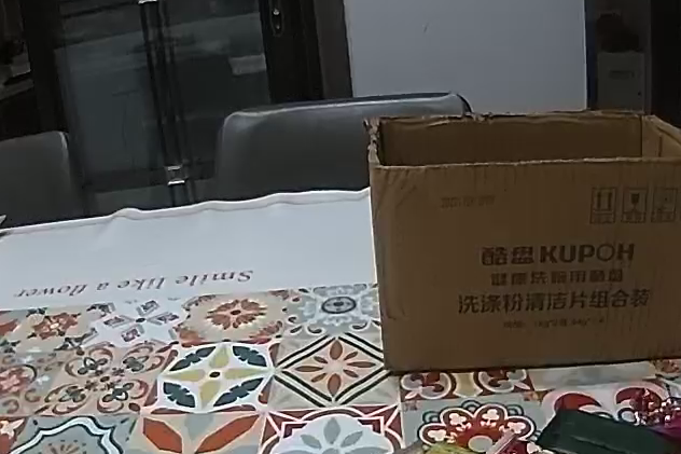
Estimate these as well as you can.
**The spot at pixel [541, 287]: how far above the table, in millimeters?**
65 mm.

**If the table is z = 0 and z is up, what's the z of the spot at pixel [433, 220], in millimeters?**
116 mm.

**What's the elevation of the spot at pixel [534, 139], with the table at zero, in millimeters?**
127 mm.

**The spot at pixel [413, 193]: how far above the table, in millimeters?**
134 mm.

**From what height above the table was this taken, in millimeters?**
264 mm.

